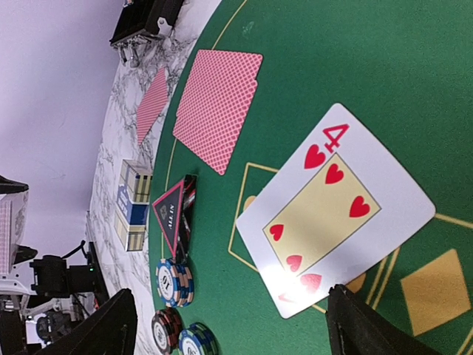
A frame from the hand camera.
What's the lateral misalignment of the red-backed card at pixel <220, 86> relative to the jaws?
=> left by 0.8 cm
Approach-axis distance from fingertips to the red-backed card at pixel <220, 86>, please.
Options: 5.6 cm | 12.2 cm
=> 12.2 cm
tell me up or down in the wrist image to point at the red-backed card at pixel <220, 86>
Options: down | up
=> up
